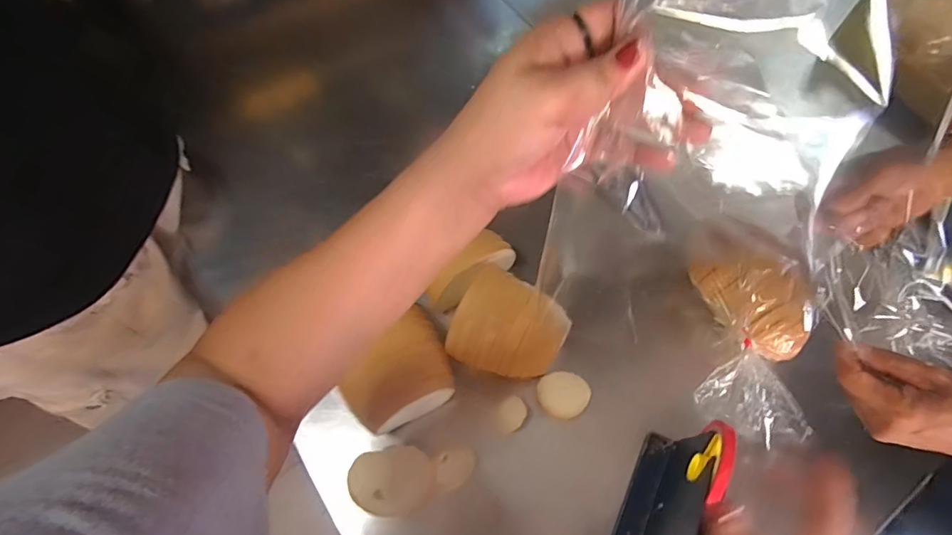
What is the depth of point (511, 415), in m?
0.524
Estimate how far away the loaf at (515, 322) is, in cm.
53.4
